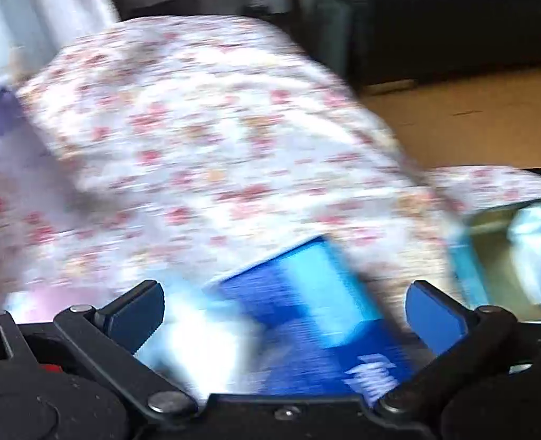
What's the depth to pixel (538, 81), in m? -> Depth: 1.042 metres.
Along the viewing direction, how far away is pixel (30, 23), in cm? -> Somewhere near 103.7 centimetres.
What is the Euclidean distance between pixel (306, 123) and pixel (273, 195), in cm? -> About 12.7 centimetres.
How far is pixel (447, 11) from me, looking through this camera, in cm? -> The camera is 86.9 centimetres from pixel (447, 11).
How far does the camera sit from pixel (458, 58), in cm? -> Its depth is about 100.4 centimetres.
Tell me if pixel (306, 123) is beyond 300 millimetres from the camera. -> Yes
